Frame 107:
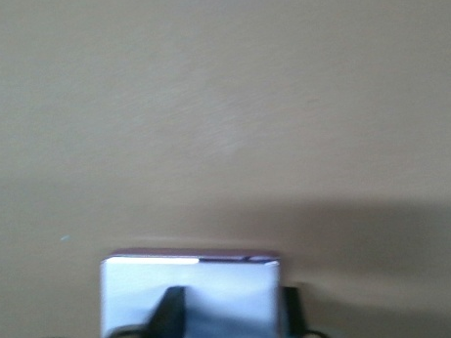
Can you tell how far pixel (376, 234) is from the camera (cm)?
About 16 centimetres
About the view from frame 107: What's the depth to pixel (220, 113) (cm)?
About 17 centimetres
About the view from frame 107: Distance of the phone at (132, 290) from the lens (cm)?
About 16 centimetres
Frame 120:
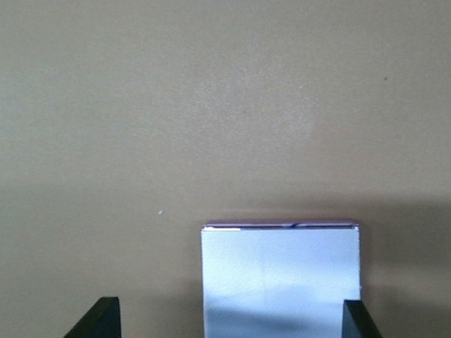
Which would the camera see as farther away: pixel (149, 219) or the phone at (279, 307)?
Pixel (149, 219)
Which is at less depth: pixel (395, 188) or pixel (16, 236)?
Pixel (395, 188)
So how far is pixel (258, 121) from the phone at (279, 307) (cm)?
About 9 centimetres
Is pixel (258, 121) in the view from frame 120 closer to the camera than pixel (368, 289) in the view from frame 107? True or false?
False
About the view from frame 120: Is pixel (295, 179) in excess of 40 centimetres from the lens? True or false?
False
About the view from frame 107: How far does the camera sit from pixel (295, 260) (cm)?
About 17 centimetres
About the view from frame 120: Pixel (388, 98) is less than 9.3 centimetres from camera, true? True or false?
False
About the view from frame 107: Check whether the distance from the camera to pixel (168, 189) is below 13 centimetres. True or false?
False
